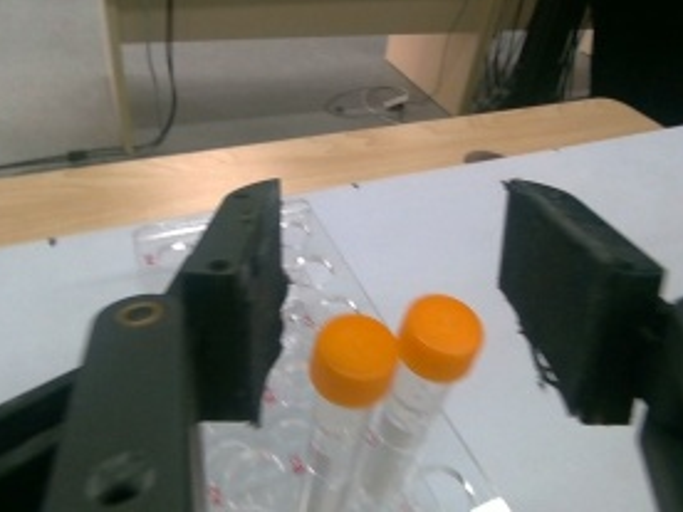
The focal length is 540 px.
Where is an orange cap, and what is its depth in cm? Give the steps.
Position in the image: (355, 347)
Edge pixels: (339, 404), (368, 318)
Size in pixels = √((368 − 339)² + (404 − 318)²) = 91 px
Physical size ≈ 2.2 cm
Depth = focal length × physical size ÷ size in pixels = 540 × 2.2 ÷ 91 = 13.1 cm
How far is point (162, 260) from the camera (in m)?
0.307
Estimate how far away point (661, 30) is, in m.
1.180
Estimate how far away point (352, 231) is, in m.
0.346
